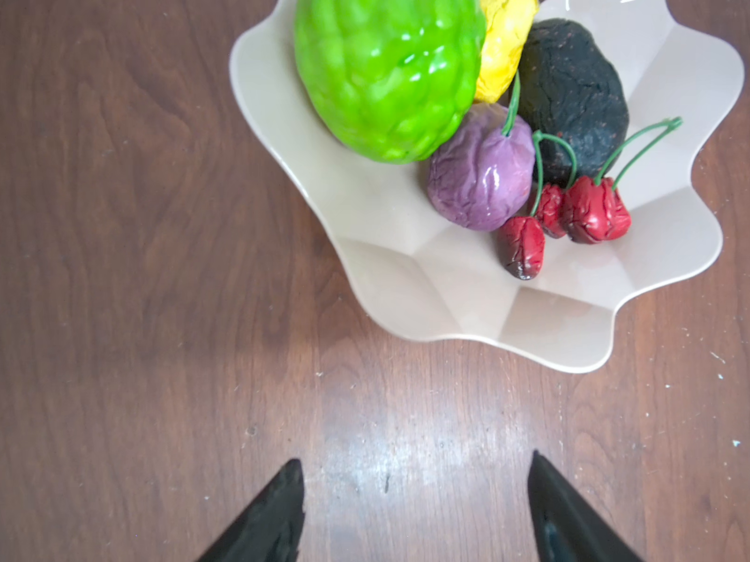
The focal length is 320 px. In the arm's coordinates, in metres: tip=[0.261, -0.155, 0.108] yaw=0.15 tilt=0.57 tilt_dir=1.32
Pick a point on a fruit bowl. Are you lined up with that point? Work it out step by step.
Fruit bowl: at (433, 285)
Spot straight below the gripper: (377, 389)
Offset right in the picture ≈ 0.023 m
Offset up in the picture ≈ 0.055 m
Picture right, in the arm's axes = (cos(yaw), sin(yaw)) = (cos(0.15), sin(0.15)) = (0.989, 0.149)
Picture up, in the arm's axes = (-sin(yaw), cos(yaw)) = (-0.149, 0.989)
Move = offset right · picture right + offset up · picture up = 0.023 · (0.989, 0.149) + 0.055 · (-0.149, 0.989) = (0.015, 0.058) m
Goal = tip + move = (0.261, -0.155) + (0.015, 0.058) = (0.276, -0.097) m
Length of the move = √(0.015² + 0.058²) = 0.060 m
Lined up (within 0.02 m)? 0.060 ≥ 0.02, so no
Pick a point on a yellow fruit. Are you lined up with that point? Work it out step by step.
Yellow fruit: at (511, 30)
Spot straight below the gripper: (377, 389)
Offset right in the picture ≈ 0.056 m
Offset up in the picture ≈ 0.168 m
Picture right, in the arm's axes = (cos(yaw), sin(yaw)) = (cos(0.15), sin(0.15)) = (0.989, 0.149)
Picture up, in the arm's axes = (-sin(yaw), cos(yaw)) = (-0.149, 0.989)
Move = offset right · picture right + offset up · picture up = 0.056 · (0.989, 0.149) + 0.168 · (-0.149, 0.989) = (0.030, 0.174) m
Goal = tip + move = (0.261, -0.155) + (0.030, 0.174) = (0.291, 0.019) m
Length of the move = √(0.030² + 0.174²) = 0.177 m
Lined up (within 0.02 m)? 0.177 ≥ 0.02, so no
